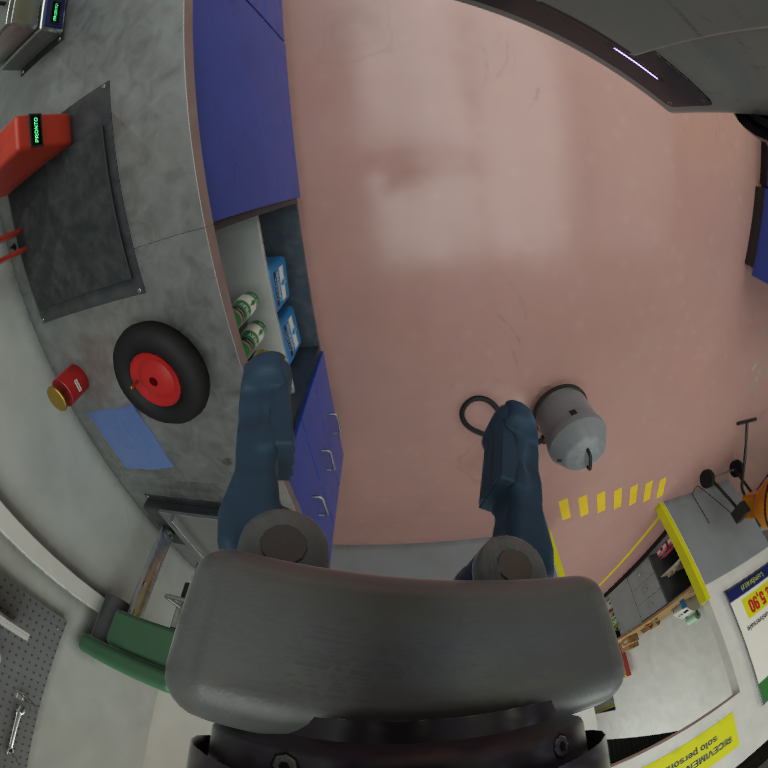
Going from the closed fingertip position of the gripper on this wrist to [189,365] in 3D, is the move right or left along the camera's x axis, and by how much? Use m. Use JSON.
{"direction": "left", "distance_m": 0.391}

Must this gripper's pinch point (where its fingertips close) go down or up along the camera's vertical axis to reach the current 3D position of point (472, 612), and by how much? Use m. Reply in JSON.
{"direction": "down", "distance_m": 0.028}

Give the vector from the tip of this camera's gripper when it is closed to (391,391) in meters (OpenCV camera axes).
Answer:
(0.036, 0.034, 1.686)

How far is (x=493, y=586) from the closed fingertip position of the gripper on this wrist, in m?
0.08

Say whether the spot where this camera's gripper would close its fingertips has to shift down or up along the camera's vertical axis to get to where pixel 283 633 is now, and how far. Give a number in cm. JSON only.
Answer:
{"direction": "down", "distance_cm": 2.6}

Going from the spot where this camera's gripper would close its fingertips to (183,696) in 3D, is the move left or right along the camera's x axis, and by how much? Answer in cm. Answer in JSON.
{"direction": "left", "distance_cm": 2.8}

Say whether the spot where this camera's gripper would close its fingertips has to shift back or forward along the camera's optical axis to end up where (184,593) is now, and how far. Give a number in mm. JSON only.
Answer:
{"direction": "forward", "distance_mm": 659}

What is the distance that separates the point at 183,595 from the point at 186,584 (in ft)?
0.13

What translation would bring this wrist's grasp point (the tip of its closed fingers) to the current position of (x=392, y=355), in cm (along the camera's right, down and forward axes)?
(3.8, -14.7, 156.4)

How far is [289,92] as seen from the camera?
3.261 feet

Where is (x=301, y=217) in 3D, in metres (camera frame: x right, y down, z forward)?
(-0.351, -0.708, 1.310)

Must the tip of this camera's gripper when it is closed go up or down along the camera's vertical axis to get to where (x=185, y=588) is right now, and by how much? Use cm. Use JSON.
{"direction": "down", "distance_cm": 62.2}

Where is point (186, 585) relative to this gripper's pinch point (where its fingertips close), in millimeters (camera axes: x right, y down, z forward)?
(-613, 616, 683)

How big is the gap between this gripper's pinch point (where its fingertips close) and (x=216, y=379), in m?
0.68

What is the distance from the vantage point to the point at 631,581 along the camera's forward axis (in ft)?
11.00

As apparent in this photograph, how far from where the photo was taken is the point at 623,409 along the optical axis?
6.161 ft

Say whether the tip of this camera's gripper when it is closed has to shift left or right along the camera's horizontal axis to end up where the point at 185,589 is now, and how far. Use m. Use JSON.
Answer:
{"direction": "left", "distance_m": 0.612}

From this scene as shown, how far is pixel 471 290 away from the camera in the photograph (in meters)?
1.49
